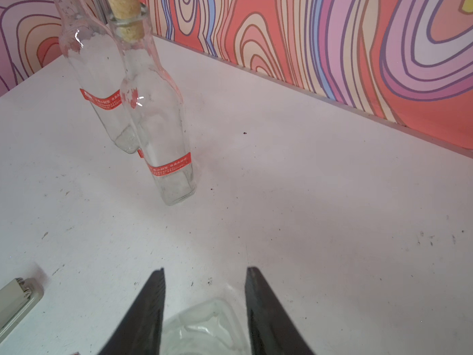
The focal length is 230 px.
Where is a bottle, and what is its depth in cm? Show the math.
Position in the image: (151, 98)
Endpoints: (121, 94), (170, 77)
Span in the image = √((170 - 121)² + (94 - 77)²) = 52 px
Physical span ≈ 4.8 cm
Depth = focal length · physical span / span in the image = 230 · 4.8 / 52 = 21.2 cm
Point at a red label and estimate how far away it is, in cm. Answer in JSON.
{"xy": [111, 102], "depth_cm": 32.2}
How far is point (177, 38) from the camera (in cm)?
62.5
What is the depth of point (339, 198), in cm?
36.2
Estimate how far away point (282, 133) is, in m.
0.43
